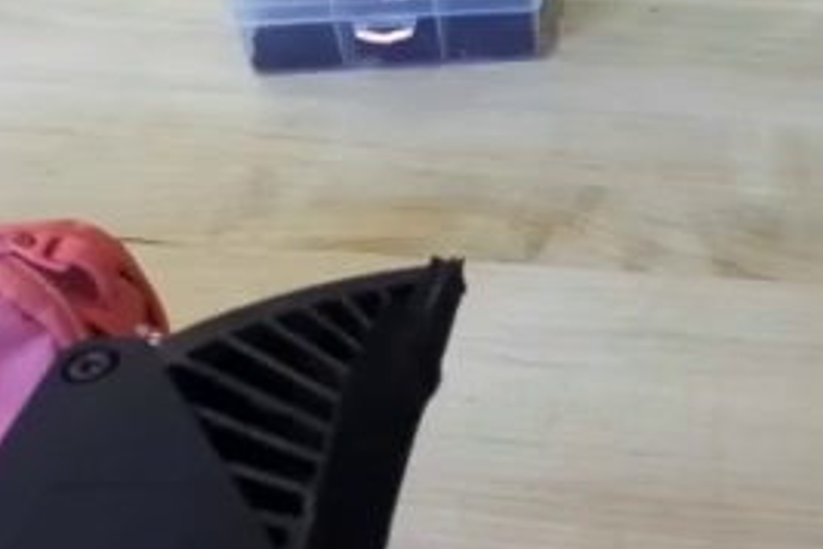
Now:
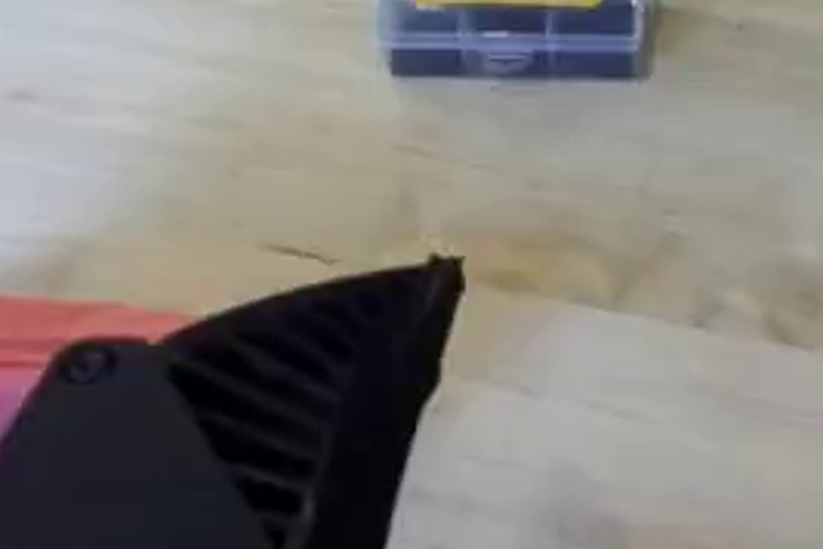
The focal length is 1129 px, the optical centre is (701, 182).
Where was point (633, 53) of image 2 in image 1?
[533, 20]
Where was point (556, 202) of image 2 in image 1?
[450, 169]
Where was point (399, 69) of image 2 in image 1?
[263, 63]
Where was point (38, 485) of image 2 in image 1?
on the gripper
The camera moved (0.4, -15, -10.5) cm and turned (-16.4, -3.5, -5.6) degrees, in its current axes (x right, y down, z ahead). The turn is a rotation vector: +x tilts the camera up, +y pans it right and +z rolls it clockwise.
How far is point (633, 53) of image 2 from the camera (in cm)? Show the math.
Same point in image 1: (533, 20)
Lens distortion: small
With the camera's turn undone = (533, 20) rotated by (16.4, 3.5, 5.6) degrees = (626, -345)
Parallax in y = -345 - 53 = -398 px
Pixels from centre = -345 - 182 = -527 px
Depth = (focal length * move down - pixels from centre * move ahead) / parallax = (1129 * (-15) - (-527) * (-10.5)) / (-398) = (-16935 - 5533.5) / (-398) = -22468.5 / (-398) = 56.5 cm
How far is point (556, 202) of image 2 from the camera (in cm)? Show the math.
Same point in image 1: (450, 169)
Lens distortion: small
With the camera's turn undone = (450, 169) rotated by (16.4, 3.5, 5.6) degrees = (530, -184)
Parallax in y = -184 - 202 = -386 px
Pixels from centre = -184 - 182 = -366 px
Depth = (focal length * move down - pixels from centre * move ahead) / parallax = (1129 * (-15) - (-366) * (-10.5)) / (-386) = (-16935 - 3843) / (-386) = -20778 / (-386) = 53.8 cm
